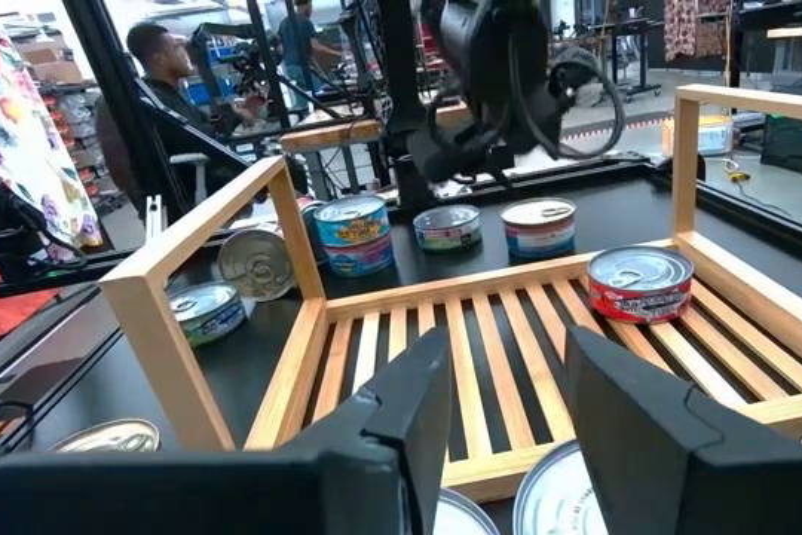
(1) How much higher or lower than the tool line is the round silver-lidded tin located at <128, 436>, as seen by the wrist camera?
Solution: Shift 15.1 centimetres down to line up.
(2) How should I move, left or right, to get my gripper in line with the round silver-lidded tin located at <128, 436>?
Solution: Left, that's it.
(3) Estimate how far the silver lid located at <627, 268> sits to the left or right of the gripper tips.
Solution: Approximately 13.7 centimetres to the right.
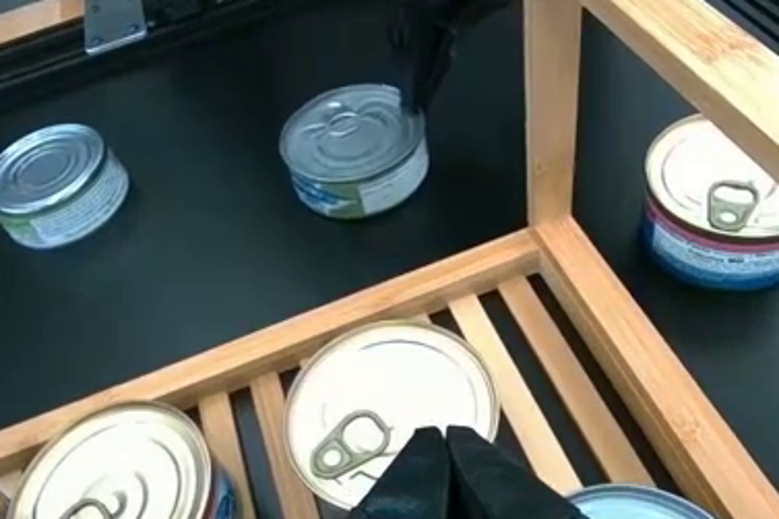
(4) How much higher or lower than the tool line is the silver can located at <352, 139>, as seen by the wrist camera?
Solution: Shift 3.0 centimetres up to line up.
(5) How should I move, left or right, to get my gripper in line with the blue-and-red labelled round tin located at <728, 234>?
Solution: Right, that's it.
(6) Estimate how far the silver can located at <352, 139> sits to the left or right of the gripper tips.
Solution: Approximately 3.2 centimetres to the left.
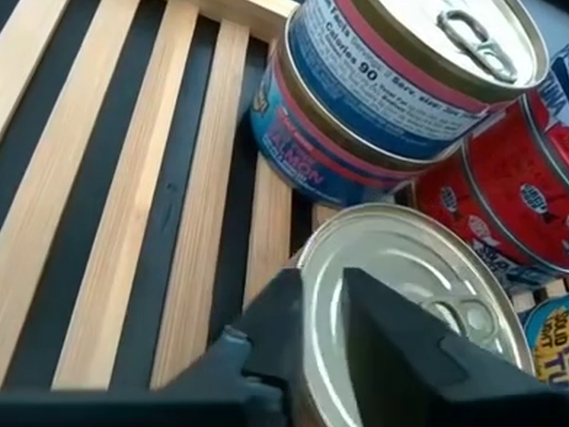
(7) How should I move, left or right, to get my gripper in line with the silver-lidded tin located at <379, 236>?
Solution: Right, that's it.
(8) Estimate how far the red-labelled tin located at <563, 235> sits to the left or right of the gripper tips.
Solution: Approximately 10.0 centimetres to the right.
